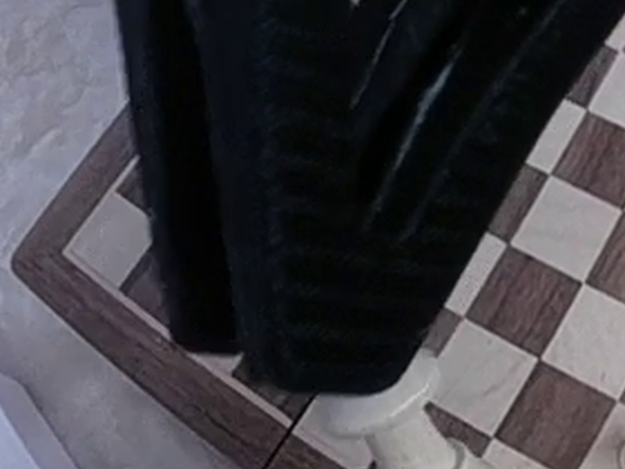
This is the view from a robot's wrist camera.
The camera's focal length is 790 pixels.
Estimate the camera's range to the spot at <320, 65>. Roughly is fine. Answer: Maybe 6 centimeters.
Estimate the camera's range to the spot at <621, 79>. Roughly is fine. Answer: Maybe 28 centimeters.
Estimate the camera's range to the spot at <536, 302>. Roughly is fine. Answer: Maybe 26 centimeters.
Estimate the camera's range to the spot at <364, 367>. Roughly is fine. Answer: Maybe 7 centimeters.
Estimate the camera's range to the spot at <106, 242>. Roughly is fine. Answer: Maybe 31 centimeters.
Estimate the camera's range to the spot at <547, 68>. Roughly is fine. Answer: Maybe 7 centimeters.
